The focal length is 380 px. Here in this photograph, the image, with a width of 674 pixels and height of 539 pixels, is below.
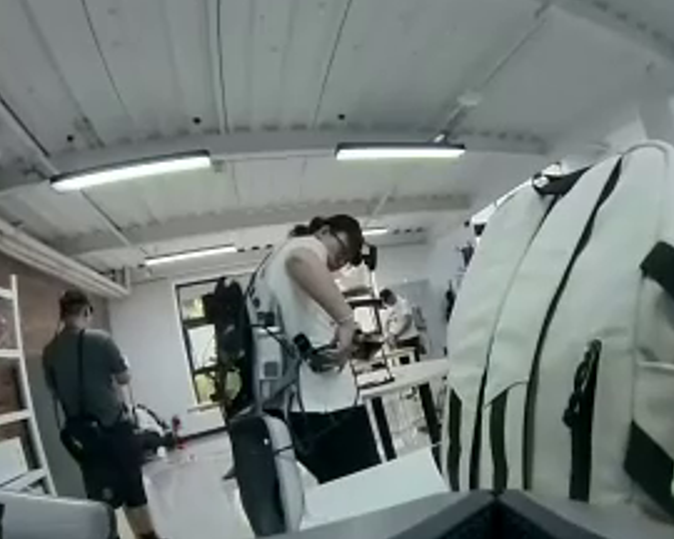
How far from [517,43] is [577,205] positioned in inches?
104.94

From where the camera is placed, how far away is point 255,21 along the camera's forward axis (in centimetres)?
217.4

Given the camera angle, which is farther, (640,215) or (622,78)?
(622,78)

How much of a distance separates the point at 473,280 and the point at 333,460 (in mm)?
1097

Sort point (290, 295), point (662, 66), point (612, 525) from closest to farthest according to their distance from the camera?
point (612, 525) → point (290, 295) → point (662, 66)

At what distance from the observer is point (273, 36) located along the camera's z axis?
231.6cm

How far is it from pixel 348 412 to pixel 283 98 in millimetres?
2482

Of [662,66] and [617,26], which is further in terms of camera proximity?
[662,66]

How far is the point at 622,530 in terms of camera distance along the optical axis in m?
0.053

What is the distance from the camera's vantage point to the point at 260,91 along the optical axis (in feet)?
9.342

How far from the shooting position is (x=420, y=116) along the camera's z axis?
3.328 m

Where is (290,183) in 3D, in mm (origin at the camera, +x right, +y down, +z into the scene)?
(-523, -935, 4371)

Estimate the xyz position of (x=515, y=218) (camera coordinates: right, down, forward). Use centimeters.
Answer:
(19.9, -6.3, 40.0)

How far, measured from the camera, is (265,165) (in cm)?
389.9

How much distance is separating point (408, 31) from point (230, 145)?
167.8 centimetres

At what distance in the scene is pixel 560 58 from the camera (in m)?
2.444

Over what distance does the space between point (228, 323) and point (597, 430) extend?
121.2 centimetres

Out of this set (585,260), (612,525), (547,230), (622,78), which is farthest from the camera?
(622,78)

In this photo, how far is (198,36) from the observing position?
7.346 ft

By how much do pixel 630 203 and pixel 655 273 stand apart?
95 mm

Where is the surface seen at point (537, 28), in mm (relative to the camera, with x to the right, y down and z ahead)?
(1225, -1742, 2155)

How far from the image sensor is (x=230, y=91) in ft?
9.200
